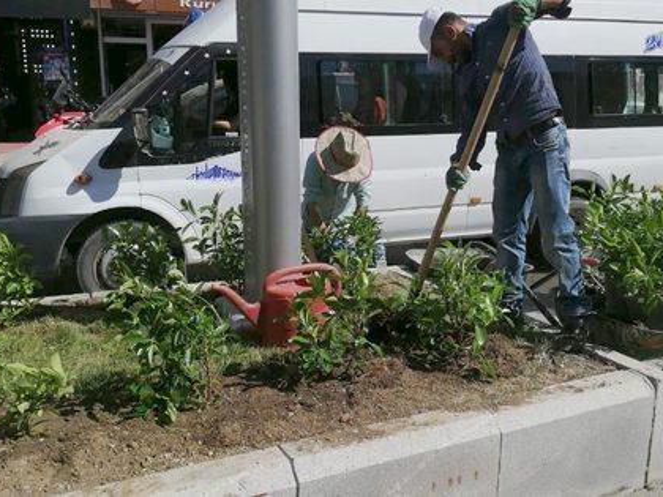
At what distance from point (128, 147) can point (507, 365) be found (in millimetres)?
3793

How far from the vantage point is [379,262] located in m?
5.64

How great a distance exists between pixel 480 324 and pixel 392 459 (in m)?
0.90

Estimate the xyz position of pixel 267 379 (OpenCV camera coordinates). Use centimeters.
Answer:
(-28, 59, 370)

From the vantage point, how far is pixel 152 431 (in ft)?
10.4

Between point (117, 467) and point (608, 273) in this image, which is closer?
point (117, 467)

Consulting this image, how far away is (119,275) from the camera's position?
420 cm

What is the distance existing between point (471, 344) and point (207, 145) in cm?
359

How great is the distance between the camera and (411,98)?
7336 millimetres

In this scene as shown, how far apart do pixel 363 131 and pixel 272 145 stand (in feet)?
10.2

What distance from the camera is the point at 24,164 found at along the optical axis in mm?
6470

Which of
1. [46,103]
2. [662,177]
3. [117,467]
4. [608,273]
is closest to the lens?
[117,467]

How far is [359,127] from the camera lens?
7070 millimetres

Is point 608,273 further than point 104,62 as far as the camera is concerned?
No

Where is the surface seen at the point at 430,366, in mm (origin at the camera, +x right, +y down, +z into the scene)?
(461, 553, 3817)

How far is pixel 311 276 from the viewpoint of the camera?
3574 millimetres

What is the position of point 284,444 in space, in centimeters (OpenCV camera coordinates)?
(-17, 72, 306)

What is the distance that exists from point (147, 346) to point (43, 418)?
0.53m

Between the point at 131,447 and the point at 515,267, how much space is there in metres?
2.36

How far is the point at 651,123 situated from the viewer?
26.8 ft

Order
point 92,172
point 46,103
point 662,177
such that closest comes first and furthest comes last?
1. point 92,172
2. point 662,177
3. point 46,103

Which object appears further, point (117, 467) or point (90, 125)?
point (90, 125)

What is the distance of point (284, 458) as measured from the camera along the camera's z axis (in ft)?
9.54
